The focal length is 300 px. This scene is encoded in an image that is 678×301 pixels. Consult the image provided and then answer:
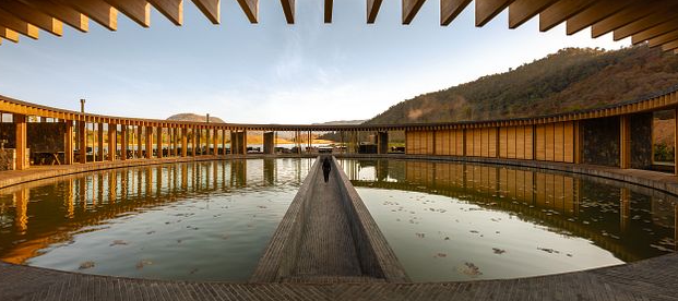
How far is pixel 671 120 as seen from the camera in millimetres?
35564

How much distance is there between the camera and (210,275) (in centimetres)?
461

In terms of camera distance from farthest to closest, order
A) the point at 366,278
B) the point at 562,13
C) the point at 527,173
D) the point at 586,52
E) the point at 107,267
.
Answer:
the point at 586,52
the point at 527,173
the point at 107,267
the point at 366,278
the point at 562,13

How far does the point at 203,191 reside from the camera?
11.6 metres

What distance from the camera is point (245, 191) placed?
1175cm

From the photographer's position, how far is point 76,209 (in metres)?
8.28

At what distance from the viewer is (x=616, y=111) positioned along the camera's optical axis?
1737 centimetres

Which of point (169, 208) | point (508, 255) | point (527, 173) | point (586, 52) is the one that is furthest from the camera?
point (586, 52)

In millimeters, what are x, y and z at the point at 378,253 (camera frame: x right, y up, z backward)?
(494, -1355, -4030)

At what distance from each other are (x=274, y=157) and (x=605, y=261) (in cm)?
2880

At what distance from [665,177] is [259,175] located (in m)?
19.0

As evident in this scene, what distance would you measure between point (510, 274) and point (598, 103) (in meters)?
60.1

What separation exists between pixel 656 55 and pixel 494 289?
7581cm

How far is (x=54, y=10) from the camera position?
9.76 feet

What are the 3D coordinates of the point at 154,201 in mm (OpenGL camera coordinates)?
(-6171, -1678, -9652)

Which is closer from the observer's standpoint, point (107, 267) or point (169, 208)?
point (107, 267)

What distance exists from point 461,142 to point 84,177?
1143 inches

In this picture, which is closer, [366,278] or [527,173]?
[366,278]

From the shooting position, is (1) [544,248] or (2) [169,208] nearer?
(1) [544,248]

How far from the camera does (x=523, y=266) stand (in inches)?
207

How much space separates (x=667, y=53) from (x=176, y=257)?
3077 inches

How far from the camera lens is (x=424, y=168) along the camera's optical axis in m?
21.2

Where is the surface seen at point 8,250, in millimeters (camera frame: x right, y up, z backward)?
(-6151, -1849, -5259)
